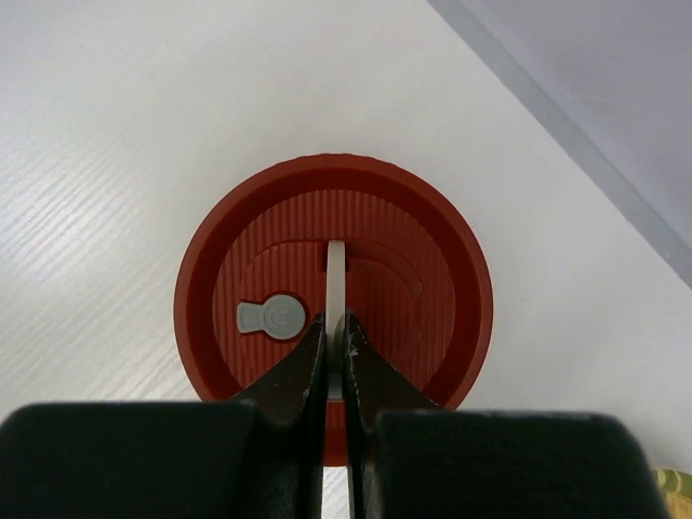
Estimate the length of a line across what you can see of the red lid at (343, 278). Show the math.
Physical size ≈ 10.6 cm
Edges: (179, 273), (490, 284)
Size in pixels = sqrt((490 - 179)^2 + (284 - 273)^2) = 311 px
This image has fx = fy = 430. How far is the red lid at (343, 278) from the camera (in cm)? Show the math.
Depth = focal length * physical size / size in pixels = 430 * 10.6 / 311 = 14.7 cm
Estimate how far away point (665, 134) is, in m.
0.210
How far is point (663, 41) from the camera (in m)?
0.180
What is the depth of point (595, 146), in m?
0.246
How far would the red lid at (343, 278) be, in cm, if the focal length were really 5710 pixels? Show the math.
Depth = focal length * physical size / size in pixels = 5710 * 10.6 / 311 = 194.6 cm
